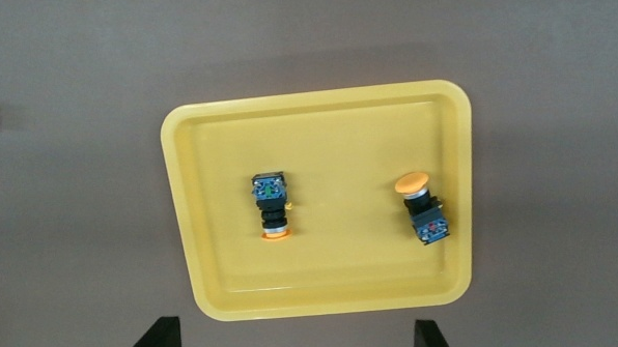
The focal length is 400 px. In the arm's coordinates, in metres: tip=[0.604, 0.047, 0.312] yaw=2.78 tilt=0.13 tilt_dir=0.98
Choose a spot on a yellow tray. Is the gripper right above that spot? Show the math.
Yellow tray: pixel (342, 145)
Where the gripper would land: (323, 171)
Offset right in the picture ≈ 0.023 m
Offset up in the picture ≈ 0.031 m
Picture right, in the arm's axes = (cos(yaw), sin(yaw)) = (cos(2.78), sin(2.78)) = (-0.935, 0.354)
Picture up, in the arm's axes = (-sin(yaw), cos(yaw)) = (-0.354, -0.935)
Move = offset right × picture right + offset up × picture up = 0.023 × (-0.935, 0.354) + 0.031 × (-0.354, -0.935) = (-0.032, -0.021) m
Goal = tip + move = (0.604, 0.047) + (-0.032, -0.021) = (0.572, 0.026) m
Length of the move = √((-0.032)² + (-0.021)²) = 0.038 m
Lined up (within 0.02 m)? 0.038 ≥ 0.02, so no
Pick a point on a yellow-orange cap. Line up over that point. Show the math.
Yellow-orange cap: pixel (414, 181)
Where the gripper would land: (323, 171)
Offset right in the picture ≈ 0.101 m
Offset up in the picture ≈ -0.007 m
Picture right, in the arm's axes = (cos(yaw), sin(yaw)) = (cos(2.78), sin(2.78)) = (-0.935, 0.354)
Picture up, in the arm's axes = (-sin(yaw), cos(yaw)) = (-0.354, -0.935)
Move = offset right × picture right + offset up × picture up = 0.101 × (-0.935, 0.354) + (-0.007) × (-0.354, -0.935) = (-0.092, 0.042) m
Goal = tip + move = (0.604, 0.047) + (-0.092, 0.042) = (0.512, 0.089) m
Length of the move = √((-0.092)² + 0.042²) = 0.101 m
Lined up before the move (within 0.02 m)? 0.101 ≥ 0.02, so no
